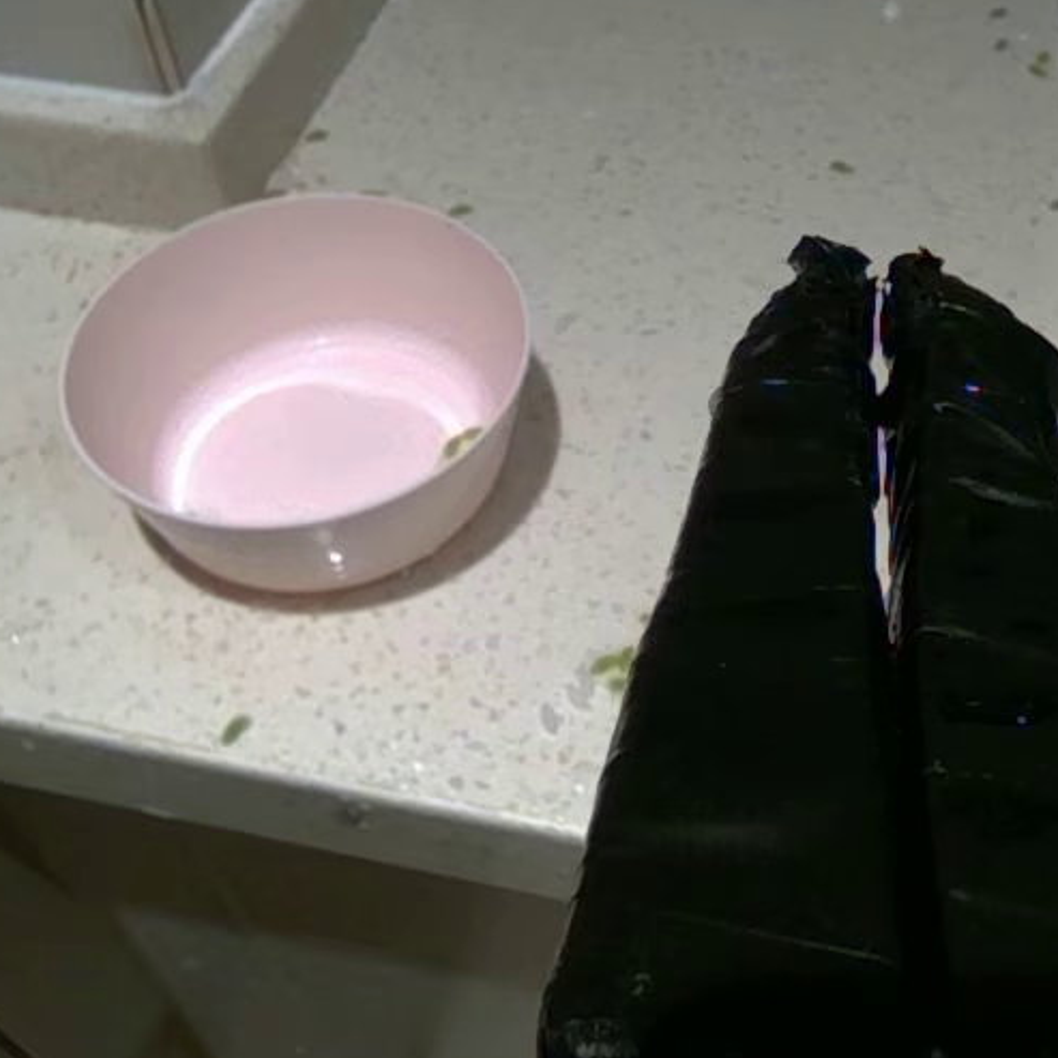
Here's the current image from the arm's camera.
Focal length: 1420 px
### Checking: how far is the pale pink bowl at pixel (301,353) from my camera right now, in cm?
41.8 cm

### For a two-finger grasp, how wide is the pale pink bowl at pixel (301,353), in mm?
117 mm

